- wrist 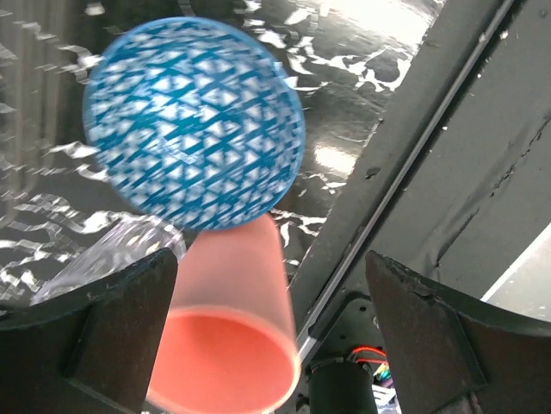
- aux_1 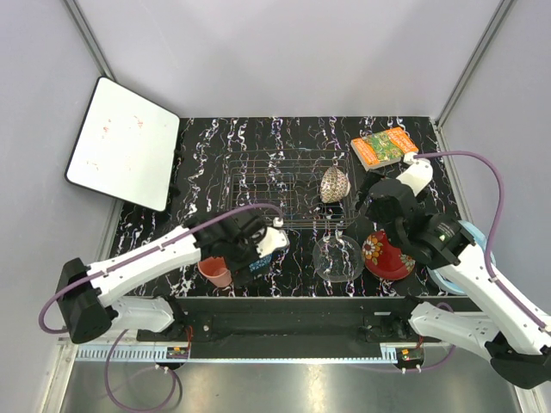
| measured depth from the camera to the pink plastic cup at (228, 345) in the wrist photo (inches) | 8.5 |
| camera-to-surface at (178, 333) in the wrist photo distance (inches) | 7.9 |
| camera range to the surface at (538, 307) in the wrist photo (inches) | 12.2 |
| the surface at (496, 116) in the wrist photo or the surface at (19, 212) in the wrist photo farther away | surface at (19, 212) in the wrist photo |
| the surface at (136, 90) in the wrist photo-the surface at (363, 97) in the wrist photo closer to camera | surface at (136, 90) in the wrist photo |
